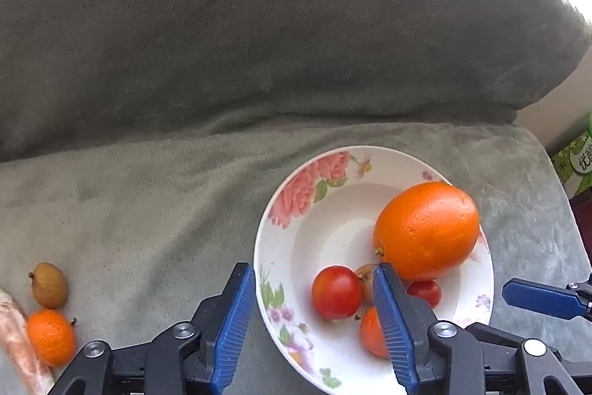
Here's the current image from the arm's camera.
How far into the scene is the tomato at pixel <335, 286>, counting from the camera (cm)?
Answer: 17.6 centimetres.
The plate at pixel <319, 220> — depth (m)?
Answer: 0.211 metres.
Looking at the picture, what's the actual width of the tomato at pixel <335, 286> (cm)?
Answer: 3.1 centimetres.
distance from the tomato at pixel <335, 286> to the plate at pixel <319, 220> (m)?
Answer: 0.051 metres.
